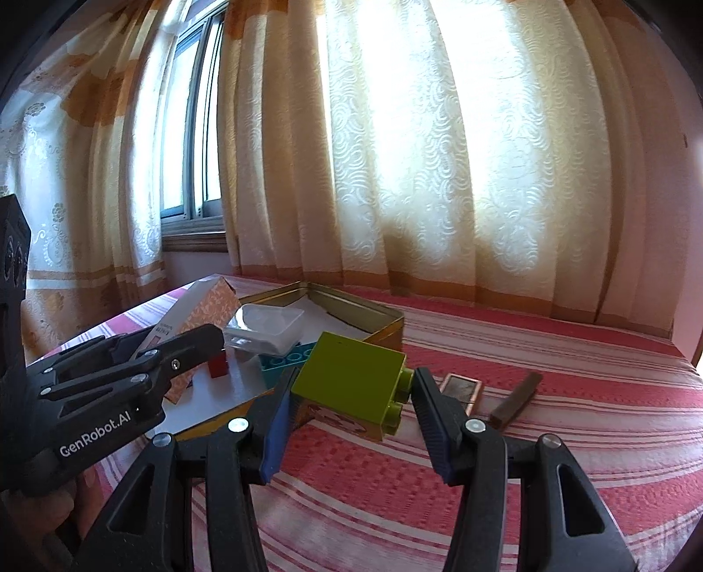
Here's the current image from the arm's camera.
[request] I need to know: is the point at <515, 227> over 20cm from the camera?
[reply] Yes.
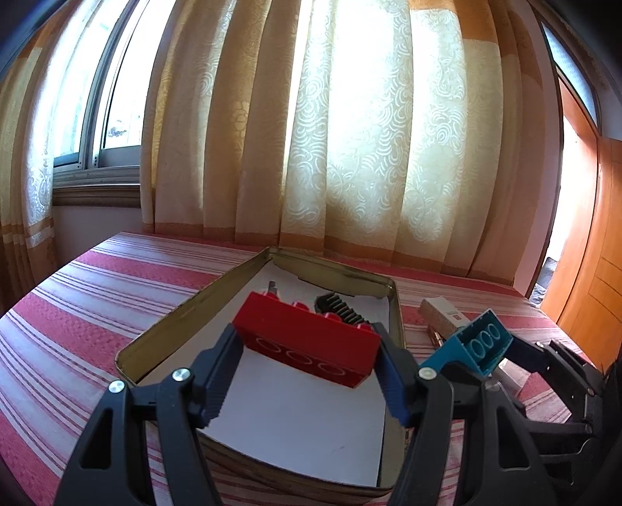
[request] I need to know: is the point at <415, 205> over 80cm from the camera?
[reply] No.
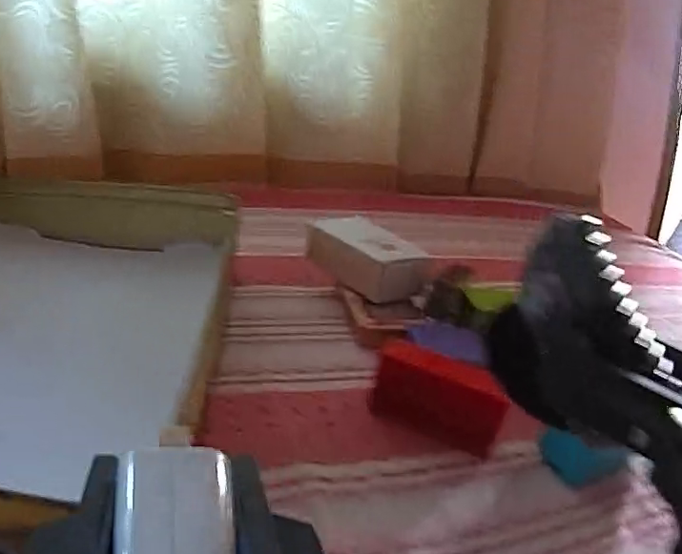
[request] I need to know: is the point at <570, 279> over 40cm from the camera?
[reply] No.
